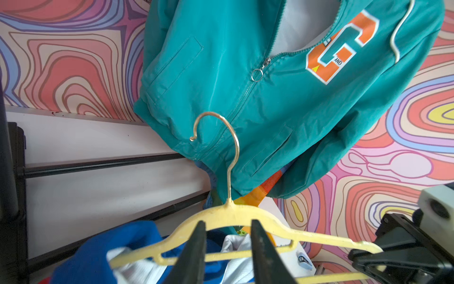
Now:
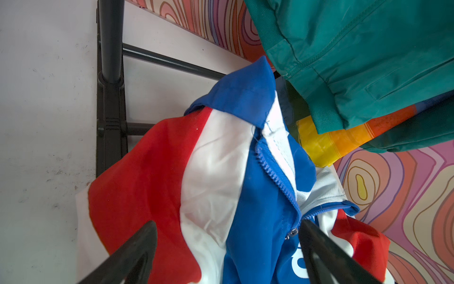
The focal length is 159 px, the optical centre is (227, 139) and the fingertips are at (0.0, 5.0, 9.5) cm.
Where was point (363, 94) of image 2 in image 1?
[242, 174]
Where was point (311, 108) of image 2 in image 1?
[218, 182]
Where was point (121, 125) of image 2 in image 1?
[19, 268]
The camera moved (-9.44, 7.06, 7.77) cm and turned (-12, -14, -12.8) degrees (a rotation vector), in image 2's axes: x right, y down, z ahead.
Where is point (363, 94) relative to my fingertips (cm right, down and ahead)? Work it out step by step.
Same point in image 1: (242, 174)
Lens distortion: small
Without the rotation = (242, 174) rotated by (12, 14, 12.8) degrees = (277, 148)
Disparity in x = 277 - 363 = -86 px
Pixels from centre = 277 - 227 = 50 px
Depth = (focal length × move right - pixels from centre × move ahead) / disparity = (159 × (-9.44) - 50 × 7.77) / (-86) = (-1500.96 - 388.5) / (-86) = -1889.46 / (-86) = 22.0 cm
Right of the camera ≈ 18.9 cm
Down from the camera ≈ -5.9 cm
Offset = (right, down, depth) - fingertips = (18.9, -5.9, 22.0) - (0.0, 5.0, 9.5) = (18.9, -10.9, 12.5) cm
If I closed now, would that point be between the fingertips? no
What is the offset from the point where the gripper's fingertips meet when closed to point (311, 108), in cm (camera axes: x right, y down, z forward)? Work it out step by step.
Same point in image 1: (218, 182)
Lens distortion: small
Without the rotation = (218, 182) rotated by (12, 14, 12.8) degrees = (251, 149)
Disparity in x = 251 - 311 = -60 px
Pixels from centre = 251 - 227 = 24 px
Depth = (focal length × move right - pixels from centre × move ahead) / disparity = (159 × (-9.44) - 24 × 7.77) / (-60) = (-1500.96 - 186.48) / (-60) = -1687.44 / (-60) = 28.1 cm
Right of the camera ≈ 14.8 cm
Down from the camera ≈ -5.2 cm
Offset = (right, down, depth) - fingertips = (14.8, -5.2, 28.1) - (0.0, 5.0, 9.5) = (14.8, -10.2, 18.6) cm
If I closed now, would that point be between the fingertips? no
